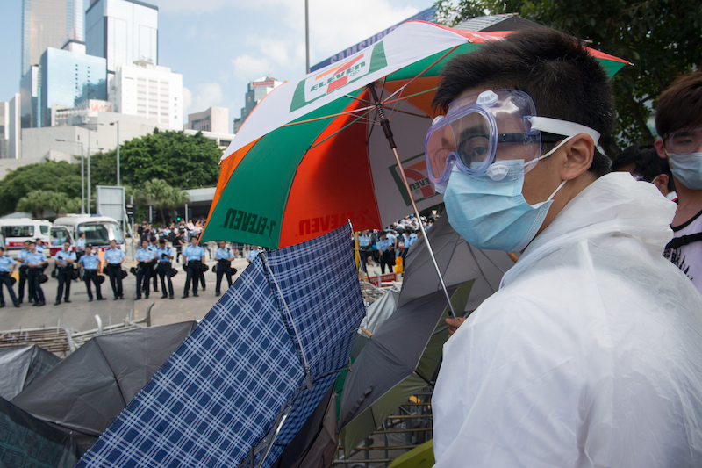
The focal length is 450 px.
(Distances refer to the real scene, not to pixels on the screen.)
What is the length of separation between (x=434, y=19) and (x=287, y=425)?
10277mm

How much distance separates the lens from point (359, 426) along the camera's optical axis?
251 cm

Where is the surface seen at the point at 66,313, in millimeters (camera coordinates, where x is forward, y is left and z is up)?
(11922, 7608, -2134)

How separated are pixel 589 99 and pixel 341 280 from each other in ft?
4.45

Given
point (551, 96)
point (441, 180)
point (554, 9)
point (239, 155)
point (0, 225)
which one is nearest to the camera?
point (551, 96)

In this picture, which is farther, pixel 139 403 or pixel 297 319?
pixel 297 319

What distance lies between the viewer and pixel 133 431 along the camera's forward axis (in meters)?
1.41

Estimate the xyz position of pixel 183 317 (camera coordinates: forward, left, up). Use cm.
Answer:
(1114, 417, -208)

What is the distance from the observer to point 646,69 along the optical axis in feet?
21.8

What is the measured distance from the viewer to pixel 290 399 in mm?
1759

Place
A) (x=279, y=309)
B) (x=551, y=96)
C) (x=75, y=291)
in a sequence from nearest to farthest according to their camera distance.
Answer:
(x=551, y=96)
(x=279, y=309)
(x=75, y=291)

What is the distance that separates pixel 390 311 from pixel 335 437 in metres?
2.43

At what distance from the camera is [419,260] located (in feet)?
10.7

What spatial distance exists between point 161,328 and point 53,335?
258 cm

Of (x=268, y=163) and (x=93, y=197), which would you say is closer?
(x=268, y=163)

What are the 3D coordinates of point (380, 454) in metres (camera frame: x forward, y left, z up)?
(3.75, -0.25, -1.85)

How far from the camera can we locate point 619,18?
5.94m

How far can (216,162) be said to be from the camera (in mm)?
52188

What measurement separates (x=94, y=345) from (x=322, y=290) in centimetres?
173

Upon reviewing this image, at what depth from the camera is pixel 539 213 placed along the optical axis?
1115mm

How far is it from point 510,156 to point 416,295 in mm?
1950

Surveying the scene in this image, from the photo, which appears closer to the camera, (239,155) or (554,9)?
(239,155)

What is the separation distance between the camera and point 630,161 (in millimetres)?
2977
